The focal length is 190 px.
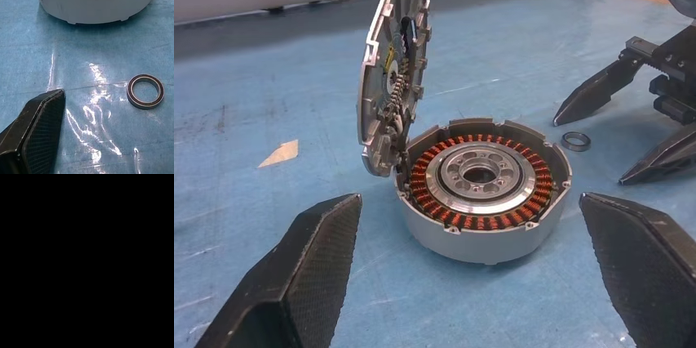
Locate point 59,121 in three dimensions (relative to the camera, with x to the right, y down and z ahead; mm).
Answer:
(-14, 18, 99)

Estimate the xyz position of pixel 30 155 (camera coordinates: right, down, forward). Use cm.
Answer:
(-1.8, 2.2, 6.5)

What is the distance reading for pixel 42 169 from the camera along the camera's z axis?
0.239 ft

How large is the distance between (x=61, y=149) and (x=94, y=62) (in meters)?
0.057

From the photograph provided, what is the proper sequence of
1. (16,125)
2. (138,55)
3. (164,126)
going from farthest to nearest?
(138,55), (164,126), (16,125)

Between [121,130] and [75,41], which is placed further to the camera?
[75,41]

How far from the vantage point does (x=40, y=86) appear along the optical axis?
0.119 m

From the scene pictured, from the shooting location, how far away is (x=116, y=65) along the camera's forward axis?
0.121 meters

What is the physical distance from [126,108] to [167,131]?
25mm

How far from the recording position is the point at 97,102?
10.9 centimetres

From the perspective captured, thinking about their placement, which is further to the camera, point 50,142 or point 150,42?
point 150,42

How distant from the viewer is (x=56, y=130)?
9.3 cm

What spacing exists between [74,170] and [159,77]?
0.233ft

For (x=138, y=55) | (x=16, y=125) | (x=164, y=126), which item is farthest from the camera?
(x=138, y=55)

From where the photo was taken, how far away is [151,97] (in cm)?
10.6

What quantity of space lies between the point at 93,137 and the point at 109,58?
53mm

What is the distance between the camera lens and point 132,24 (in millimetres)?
138

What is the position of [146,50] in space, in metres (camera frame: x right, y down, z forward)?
(0.041, -0.024, 0.124)

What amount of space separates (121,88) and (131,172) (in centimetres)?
4.6

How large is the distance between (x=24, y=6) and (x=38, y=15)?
0.061 feet

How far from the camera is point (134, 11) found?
4.95 inches

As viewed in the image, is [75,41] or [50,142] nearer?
[50,142]

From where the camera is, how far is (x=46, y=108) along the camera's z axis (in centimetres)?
7.8
